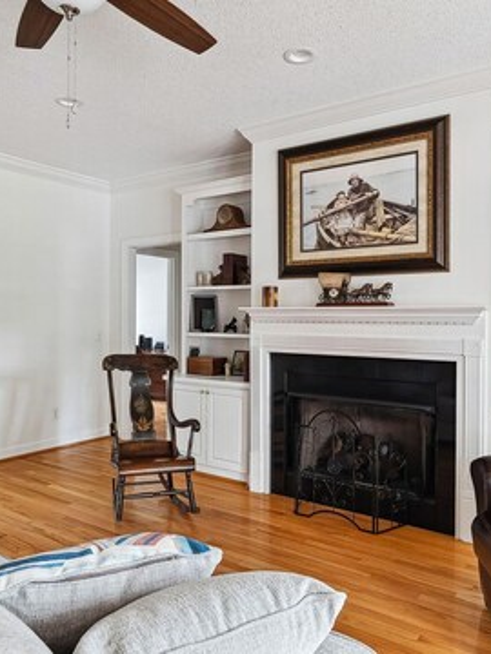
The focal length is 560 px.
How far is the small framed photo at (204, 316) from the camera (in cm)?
499.6
